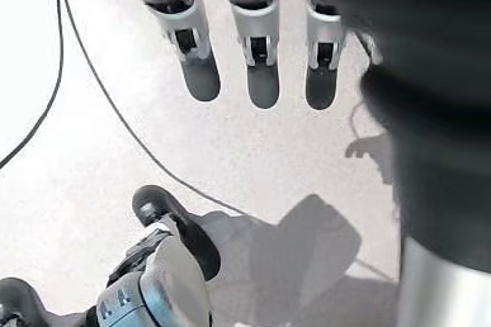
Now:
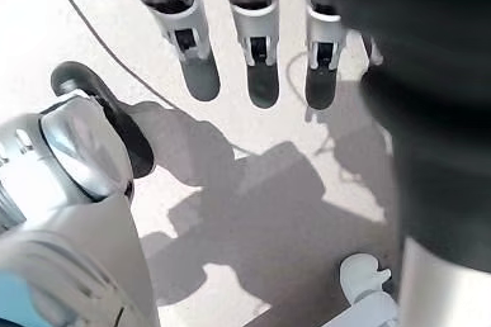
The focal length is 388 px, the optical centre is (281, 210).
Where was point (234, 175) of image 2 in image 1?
[296, 265]
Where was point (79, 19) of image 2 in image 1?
[153, 150]
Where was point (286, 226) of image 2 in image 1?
[354, 310]
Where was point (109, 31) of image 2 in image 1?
[178, 155]
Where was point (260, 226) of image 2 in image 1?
[328, 312]
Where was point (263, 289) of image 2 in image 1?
out of view
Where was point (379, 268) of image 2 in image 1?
out of view
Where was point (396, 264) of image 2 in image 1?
out of view
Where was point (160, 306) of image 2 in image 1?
out of view
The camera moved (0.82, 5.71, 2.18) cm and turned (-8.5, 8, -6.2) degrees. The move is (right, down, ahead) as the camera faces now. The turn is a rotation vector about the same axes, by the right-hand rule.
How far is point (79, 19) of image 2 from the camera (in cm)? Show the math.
In image 1: (153, 150)
Lens distortion: too large to triangulate
Depth ≈ 58.7 cm
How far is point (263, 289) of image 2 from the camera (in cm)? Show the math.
In image 1: out of view, so can't triangulate
Depth ≈ 80.5 cm
